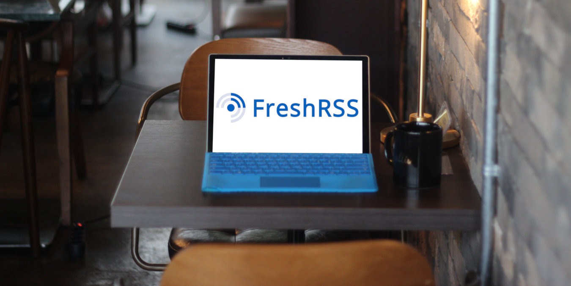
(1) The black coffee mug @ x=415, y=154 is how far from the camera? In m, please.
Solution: 1.72 meters
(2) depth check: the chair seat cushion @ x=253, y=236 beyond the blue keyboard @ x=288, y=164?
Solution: Yep
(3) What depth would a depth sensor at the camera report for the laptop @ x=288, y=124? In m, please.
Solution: 1.89 meters
